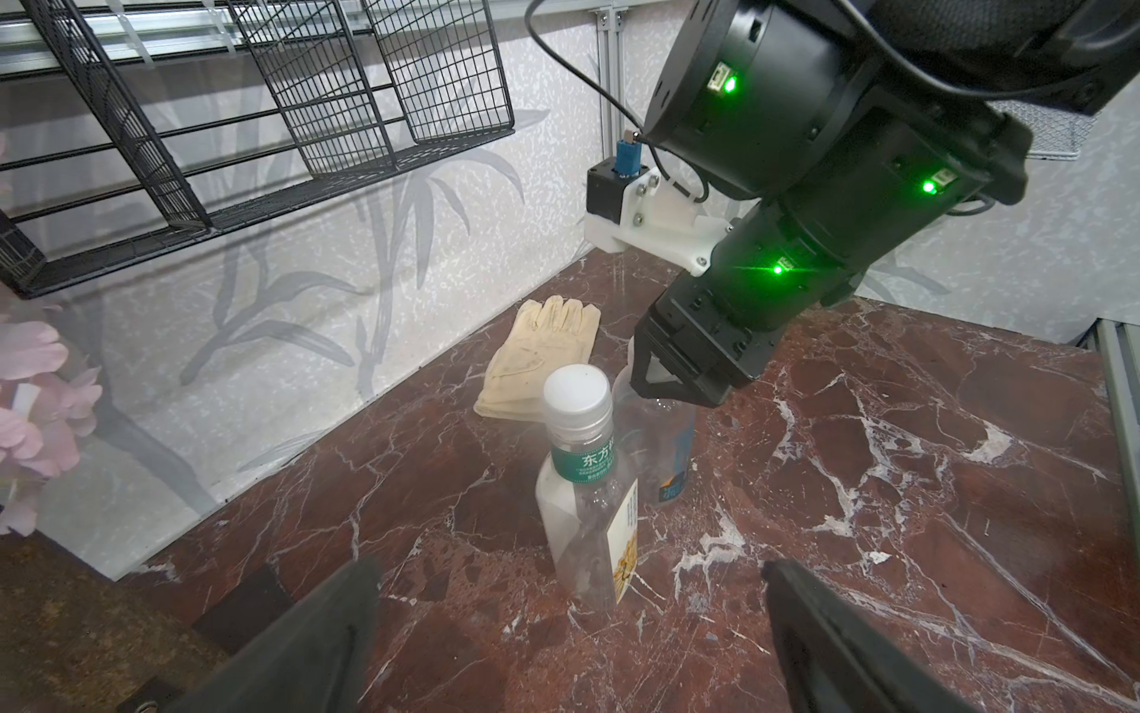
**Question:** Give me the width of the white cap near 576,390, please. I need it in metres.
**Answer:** 0.04 metres

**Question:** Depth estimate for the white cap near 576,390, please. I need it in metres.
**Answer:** 0.22 metres

